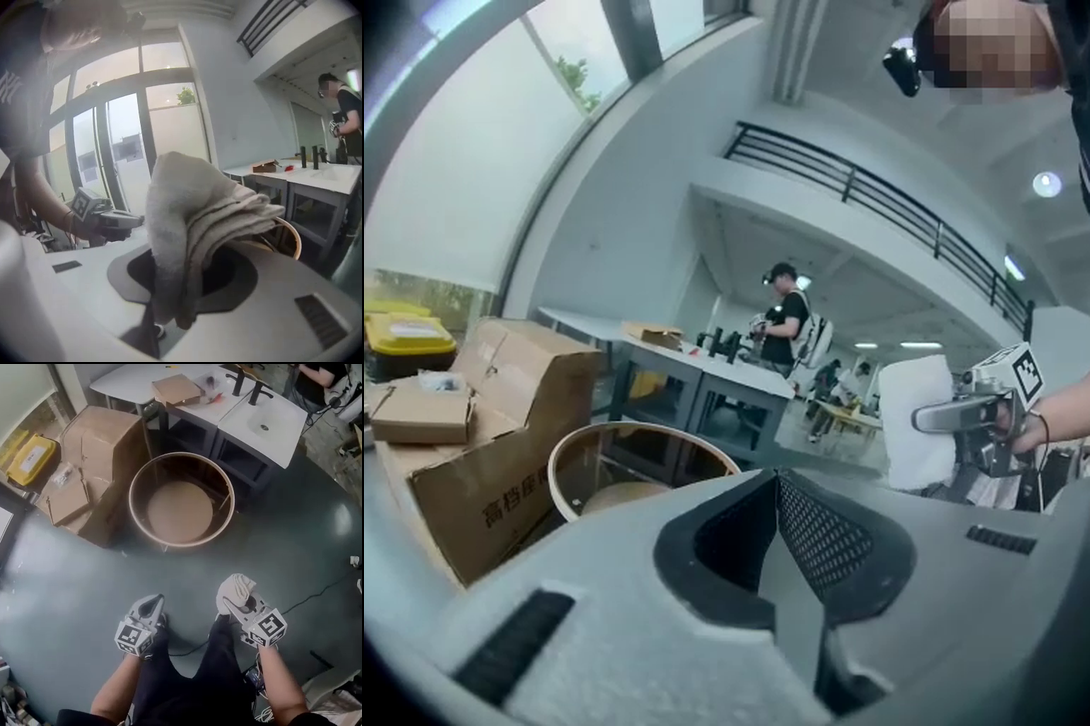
Please estimate how far the round table located at (587, 446) lies from the spot at (773, 200). Answer in m. Use a full sentence. From the round table located at (587, 446) to the spot at (773, 200) it is 2.610 m.
The spot at (828, 404) is how far from the camera (m)? Use a full sentence. The z-distance from the camera to the spot at (828, 404) is 3.272 m.
The spot at (889, 423): more than 0.15 m from the lens or not? (yes/no) Yes
Please report the distance between the lens and the spot at (773, 200). Answer in m. Use a full sentence. The estimated depth of the spot at (773, 200) from the camera is 1.971 m.
